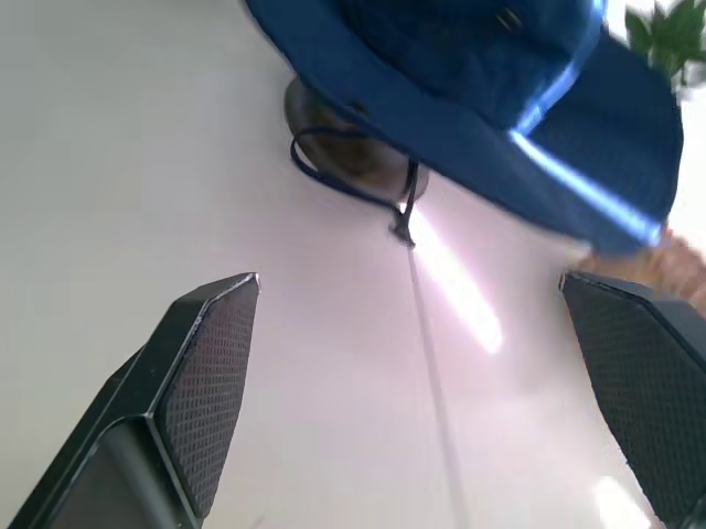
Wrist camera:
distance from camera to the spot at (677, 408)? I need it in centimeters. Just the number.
6.7
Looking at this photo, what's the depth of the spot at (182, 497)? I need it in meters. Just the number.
0.066
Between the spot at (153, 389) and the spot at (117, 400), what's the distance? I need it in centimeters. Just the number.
0.5
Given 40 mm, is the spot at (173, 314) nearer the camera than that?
nope
